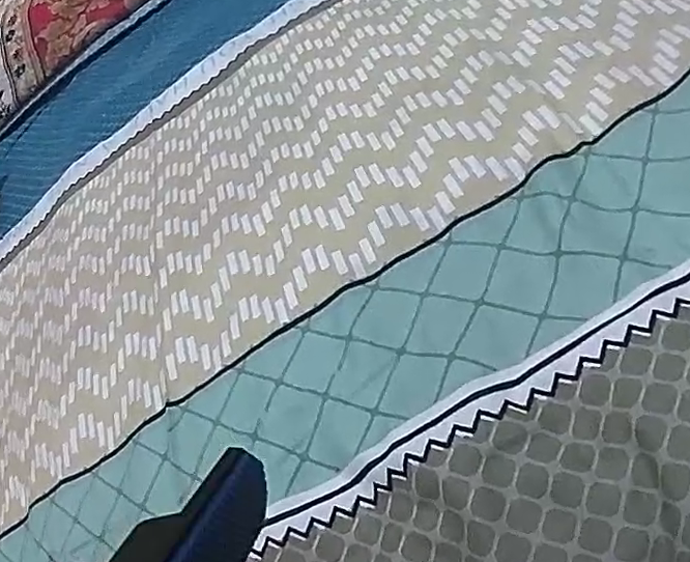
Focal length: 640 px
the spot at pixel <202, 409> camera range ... 284mm
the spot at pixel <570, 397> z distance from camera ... 199mm
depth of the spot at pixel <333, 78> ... 391mm
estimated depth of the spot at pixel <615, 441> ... 182mm
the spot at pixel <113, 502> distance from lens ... 283mm
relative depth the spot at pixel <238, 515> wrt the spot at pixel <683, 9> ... -159mm
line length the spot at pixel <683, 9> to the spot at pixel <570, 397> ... 210mm
